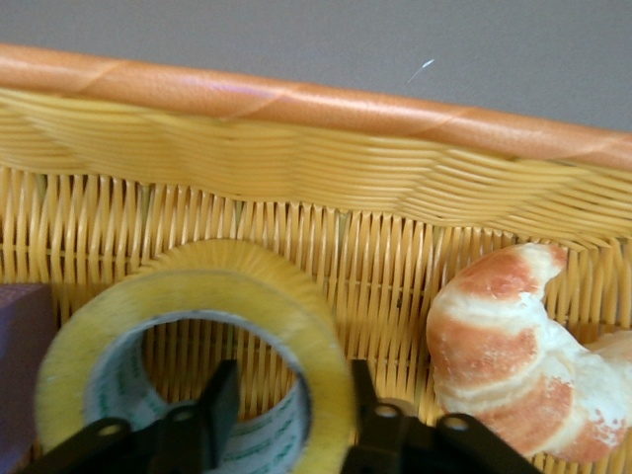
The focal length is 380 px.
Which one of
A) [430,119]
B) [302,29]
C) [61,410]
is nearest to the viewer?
[430,119]

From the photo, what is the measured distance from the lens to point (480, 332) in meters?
0.146

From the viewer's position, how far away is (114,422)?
110 millimetres

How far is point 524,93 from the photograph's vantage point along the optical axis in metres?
0.177

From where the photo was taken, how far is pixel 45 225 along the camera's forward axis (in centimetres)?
16.3

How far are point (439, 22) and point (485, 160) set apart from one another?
91 mm

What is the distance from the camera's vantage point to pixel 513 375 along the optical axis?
14.4cm

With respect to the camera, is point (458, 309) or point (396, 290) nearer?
point (458, 309)

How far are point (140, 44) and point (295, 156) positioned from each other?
0.097m

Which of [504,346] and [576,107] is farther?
[576,107]

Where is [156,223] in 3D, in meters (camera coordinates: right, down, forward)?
(-0.071, -0.007, 0.168)

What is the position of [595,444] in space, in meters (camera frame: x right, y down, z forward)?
(0.108, 0.080, 0.148)

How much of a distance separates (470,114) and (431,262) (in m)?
0.088

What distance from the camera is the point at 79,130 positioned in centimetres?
11.7

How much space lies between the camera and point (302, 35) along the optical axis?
0.544 ft

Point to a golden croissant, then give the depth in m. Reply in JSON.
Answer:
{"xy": [523, 355], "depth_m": 0.144}

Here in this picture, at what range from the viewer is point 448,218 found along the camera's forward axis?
16.4 centimetres

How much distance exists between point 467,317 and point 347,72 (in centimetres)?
11.7
